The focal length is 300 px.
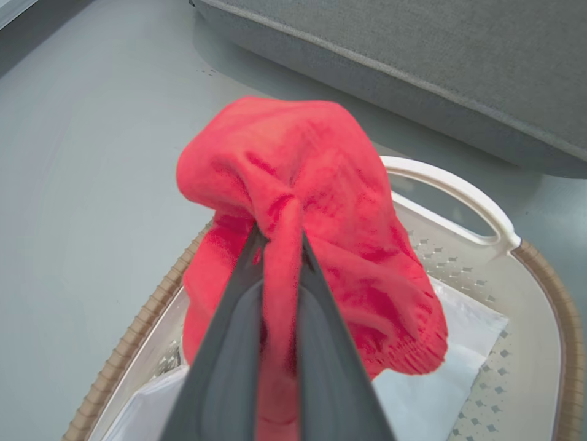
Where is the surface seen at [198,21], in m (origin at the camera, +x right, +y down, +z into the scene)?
(-0.157, -0.332, 0.486)

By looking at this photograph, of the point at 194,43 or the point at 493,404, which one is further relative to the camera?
the point at 194,43

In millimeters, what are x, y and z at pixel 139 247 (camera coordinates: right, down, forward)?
(-189, 33, 351)

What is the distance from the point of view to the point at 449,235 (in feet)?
0.78

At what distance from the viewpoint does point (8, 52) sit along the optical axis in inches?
17.12

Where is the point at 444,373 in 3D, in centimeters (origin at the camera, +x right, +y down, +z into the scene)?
(12.9, 13.1, 25.5)

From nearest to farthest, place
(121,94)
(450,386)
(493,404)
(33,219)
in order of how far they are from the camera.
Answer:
(493,404), (450,386), (33,219), (121,94)

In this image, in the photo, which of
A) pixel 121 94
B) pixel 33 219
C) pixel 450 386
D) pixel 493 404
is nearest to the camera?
pixel 493 404

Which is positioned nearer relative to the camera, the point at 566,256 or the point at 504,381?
the point at 504,381

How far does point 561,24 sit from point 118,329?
48.6 cm

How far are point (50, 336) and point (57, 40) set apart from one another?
0.47 metres

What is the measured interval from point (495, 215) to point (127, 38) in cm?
56.5

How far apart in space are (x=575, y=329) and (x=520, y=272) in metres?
0.05

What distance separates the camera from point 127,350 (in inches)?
6.96

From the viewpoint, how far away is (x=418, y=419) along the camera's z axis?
0.823ft

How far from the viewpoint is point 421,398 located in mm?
256

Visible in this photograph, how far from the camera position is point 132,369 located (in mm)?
182

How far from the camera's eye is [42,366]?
29.2 cm

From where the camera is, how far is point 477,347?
0.782 ft

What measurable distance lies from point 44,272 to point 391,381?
40.3cm

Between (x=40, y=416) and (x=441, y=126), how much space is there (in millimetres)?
555

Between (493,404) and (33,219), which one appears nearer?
(493,404)

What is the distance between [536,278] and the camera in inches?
8.00
